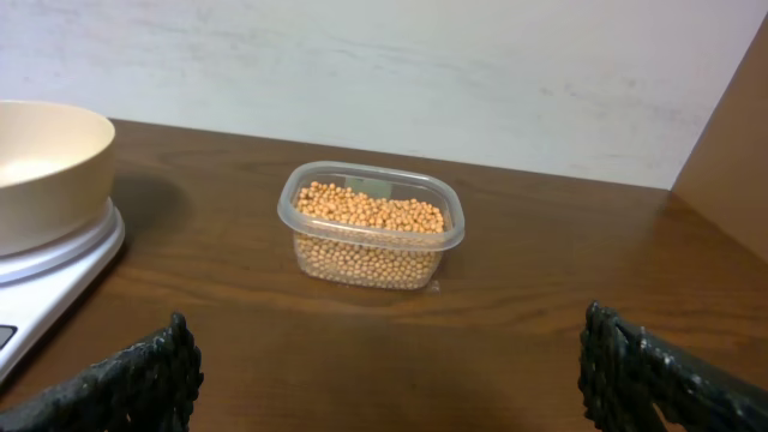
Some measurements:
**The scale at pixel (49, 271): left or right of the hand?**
left

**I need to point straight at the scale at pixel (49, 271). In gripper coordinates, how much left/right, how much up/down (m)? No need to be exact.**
left by 0.24m, then down by 0.08m

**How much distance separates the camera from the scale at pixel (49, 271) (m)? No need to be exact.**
about 0.28m

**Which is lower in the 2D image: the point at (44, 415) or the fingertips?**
the point at (44, 415)

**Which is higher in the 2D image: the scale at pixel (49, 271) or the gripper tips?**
the scale at pixel (49, 271)

